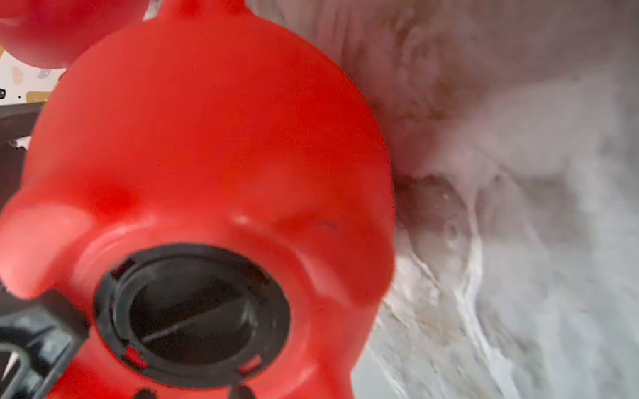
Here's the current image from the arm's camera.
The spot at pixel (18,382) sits 9.7cm from the camera.
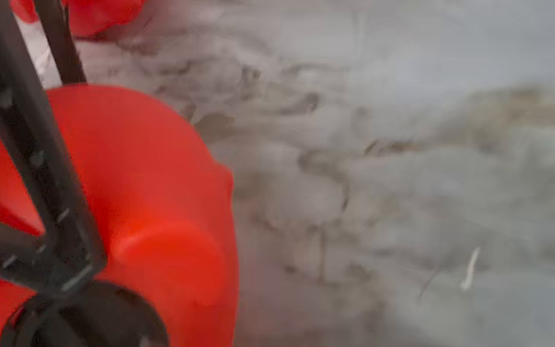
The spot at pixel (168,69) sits 27.3cm from the camera.
